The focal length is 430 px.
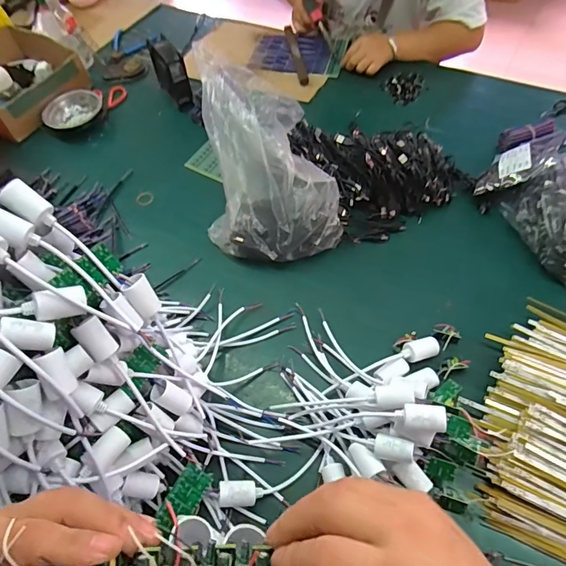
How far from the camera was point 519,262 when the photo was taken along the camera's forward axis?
689 millimetres

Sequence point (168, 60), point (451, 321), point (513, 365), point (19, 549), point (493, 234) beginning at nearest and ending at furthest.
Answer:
point (19, 549) → point (513, 365) → point (451, 321) → point (493, 234) → point (168, 60)

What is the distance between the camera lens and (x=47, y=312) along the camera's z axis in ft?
1.33

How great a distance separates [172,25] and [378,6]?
0.58 m

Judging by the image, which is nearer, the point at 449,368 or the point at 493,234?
the point at 449,368

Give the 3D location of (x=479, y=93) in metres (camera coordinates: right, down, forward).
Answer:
(0.418, -0.404, 0.915)

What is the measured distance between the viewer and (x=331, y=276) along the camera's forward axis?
28.53 inches

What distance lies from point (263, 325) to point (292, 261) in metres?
0.13

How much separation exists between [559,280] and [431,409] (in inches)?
14.29

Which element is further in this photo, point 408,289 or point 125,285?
point 408,289

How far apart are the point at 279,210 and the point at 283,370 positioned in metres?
0.25

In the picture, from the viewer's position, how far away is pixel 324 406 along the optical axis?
561 millimetres

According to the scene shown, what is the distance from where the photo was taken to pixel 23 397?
1.225ft

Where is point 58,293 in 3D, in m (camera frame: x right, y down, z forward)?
(-0.213, 0.010, 0.407)

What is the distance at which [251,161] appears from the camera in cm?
69.1

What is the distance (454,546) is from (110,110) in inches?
43.08

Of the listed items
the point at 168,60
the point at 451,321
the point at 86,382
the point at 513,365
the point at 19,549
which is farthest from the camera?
the point at 168,60

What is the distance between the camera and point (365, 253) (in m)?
0.73

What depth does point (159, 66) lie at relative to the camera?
0.97 meters

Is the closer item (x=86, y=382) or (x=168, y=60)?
(x=86, y=382)

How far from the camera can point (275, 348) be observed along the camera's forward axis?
64.9cm

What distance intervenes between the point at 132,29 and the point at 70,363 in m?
1.13

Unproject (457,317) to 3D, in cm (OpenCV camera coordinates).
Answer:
(25.9, 5.1, 63.8)
